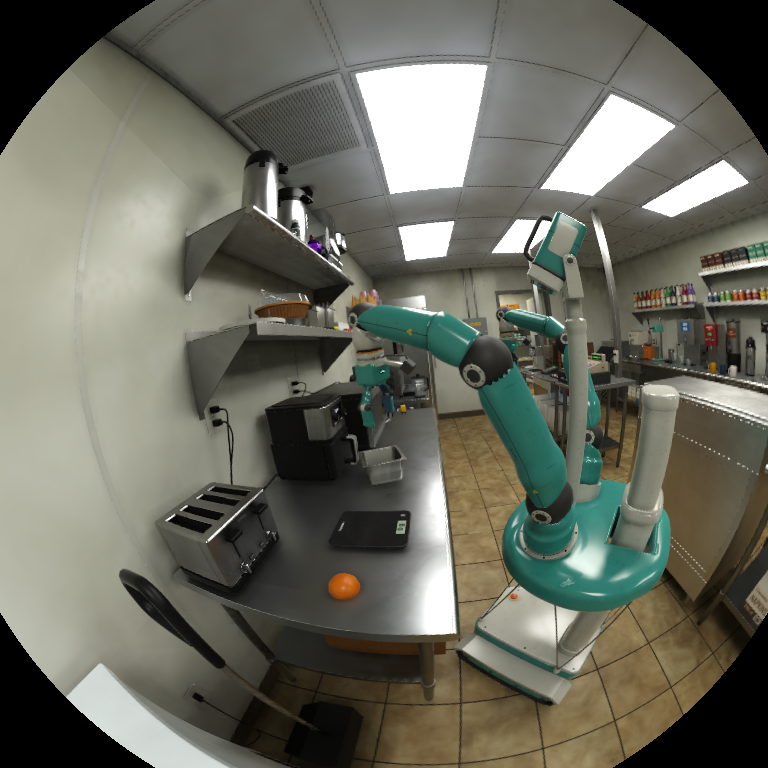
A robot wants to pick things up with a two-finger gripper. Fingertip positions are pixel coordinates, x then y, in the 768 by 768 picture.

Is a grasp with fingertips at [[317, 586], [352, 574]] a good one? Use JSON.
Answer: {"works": false, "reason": "slips"}

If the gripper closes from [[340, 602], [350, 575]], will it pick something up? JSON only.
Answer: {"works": true}

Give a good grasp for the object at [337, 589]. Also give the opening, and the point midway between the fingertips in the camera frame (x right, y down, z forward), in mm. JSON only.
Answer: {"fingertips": [[325, 591], [360, 578]], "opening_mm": 88, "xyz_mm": [-92, 456, 487]}

